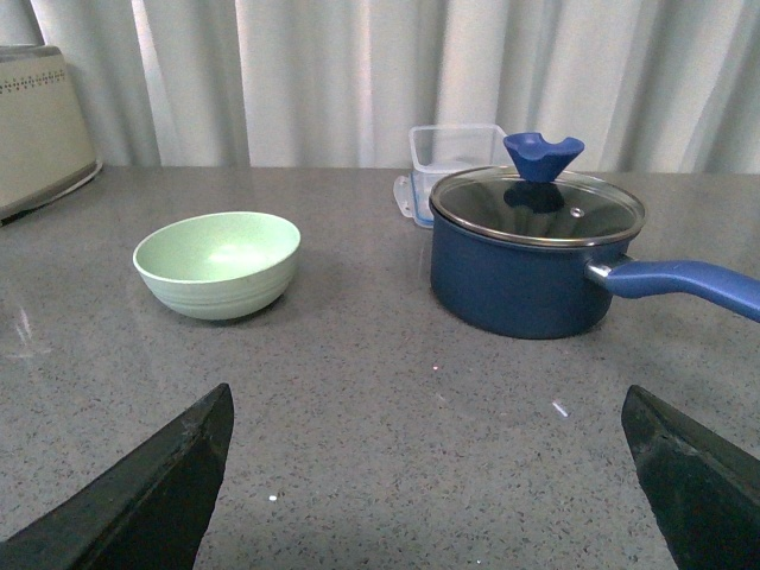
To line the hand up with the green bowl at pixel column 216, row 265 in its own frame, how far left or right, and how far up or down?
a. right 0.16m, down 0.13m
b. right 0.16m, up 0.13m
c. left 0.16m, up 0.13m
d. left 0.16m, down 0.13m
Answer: d
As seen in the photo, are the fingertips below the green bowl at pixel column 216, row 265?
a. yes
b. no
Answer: a
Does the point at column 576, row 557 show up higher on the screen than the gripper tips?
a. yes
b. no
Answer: b
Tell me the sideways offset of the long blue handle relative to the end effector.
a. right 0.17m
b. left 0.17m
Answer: a
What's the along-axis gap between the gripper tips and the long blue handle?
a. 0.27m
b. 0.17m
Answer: b
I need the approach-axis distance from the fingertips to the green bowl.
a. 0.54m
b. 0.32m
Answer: b
